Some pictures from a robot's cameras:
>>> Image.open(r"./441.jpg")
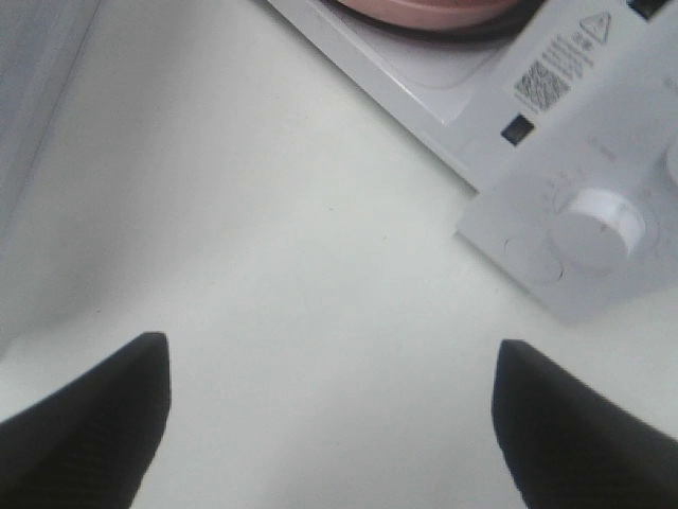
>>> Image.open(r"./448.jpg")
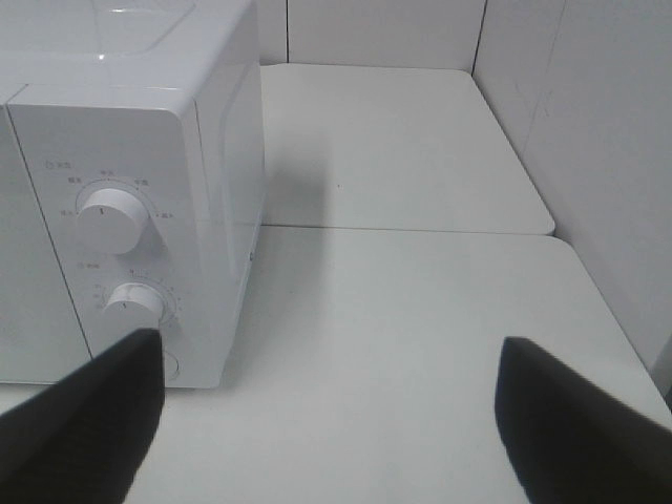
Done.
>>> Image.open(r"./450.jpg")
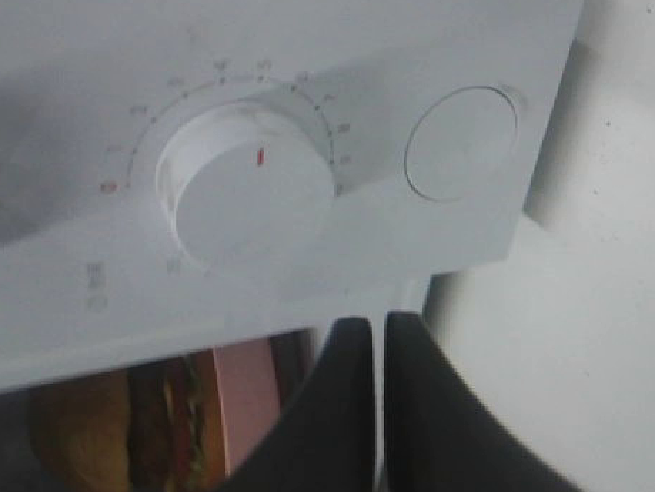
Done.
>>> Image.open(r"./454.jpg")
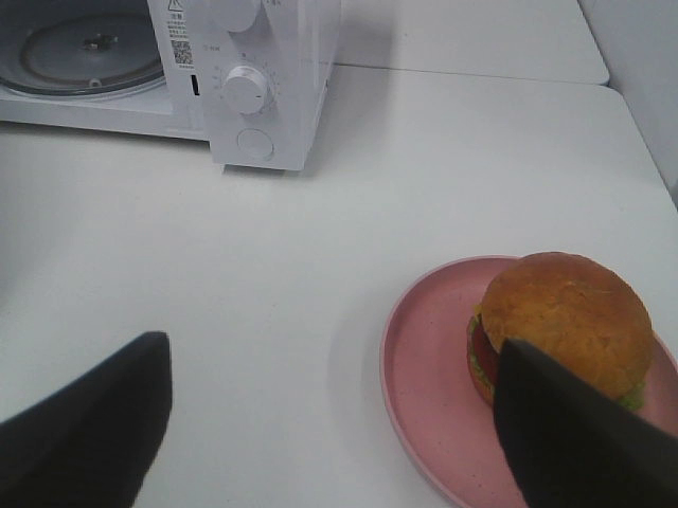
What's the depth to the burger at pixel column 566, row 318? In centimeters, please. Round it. 31
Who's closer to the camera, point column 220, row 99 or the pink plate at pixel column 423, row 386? pink plate at pixel column 423, row 386
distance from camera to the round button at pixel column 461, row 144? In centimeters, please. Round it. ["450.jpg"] 19
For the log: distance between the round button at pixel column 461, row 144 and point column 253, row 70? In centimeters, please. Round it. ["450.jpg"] 7
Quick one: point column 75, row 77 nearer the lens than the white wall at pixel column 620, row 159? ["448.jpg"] Yes.
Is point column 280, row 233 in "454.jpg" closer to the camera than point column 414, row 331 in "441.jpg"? No.
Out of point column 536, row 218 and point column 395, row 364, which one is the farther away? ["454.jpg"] point column 536, row 218
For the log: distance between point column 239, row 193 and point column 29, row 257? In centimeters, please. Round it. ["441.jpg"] 12
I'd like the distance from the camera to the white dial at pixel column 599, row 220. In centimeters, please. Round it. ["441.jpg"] 24
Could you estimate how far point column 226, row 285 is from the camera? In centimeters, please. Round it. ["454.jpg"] 44
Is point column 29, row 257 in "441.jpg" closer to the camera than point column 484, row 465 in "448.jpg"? Yes.
